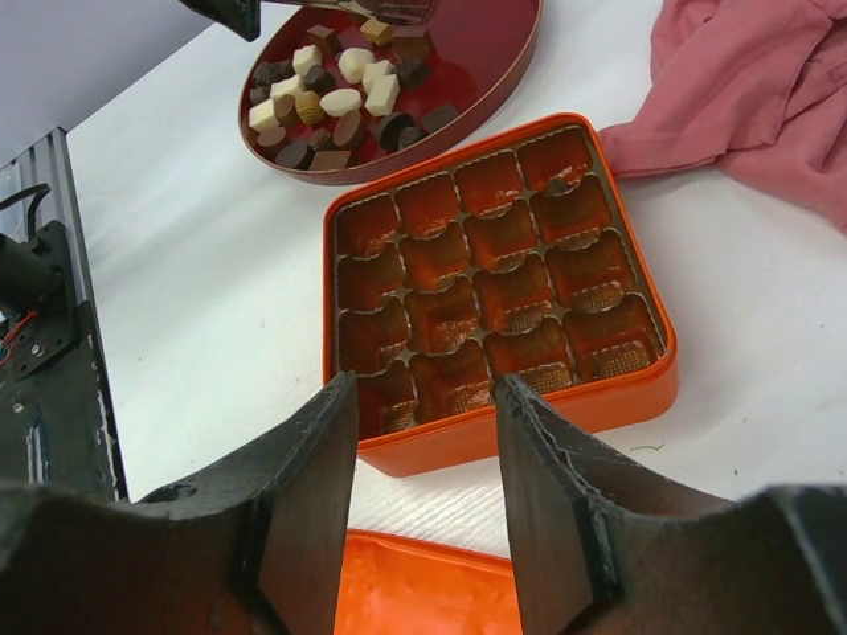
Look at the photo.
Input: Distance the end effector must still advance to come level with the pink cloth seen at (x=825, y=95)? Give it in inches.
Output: Roughly 9.0 inches ahead of the tips.
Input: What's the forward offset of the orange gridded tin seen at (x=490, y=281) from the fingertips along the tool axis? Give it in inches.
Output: 5.9 inches more.
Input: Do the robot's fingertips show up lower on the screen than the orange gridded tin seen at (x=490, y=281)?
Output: Yes.
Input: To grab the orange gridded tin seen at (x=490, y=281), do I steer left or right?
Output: The answer is right.
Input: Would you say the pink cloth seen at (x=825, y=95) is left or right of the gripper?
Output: Right, judging by the image.
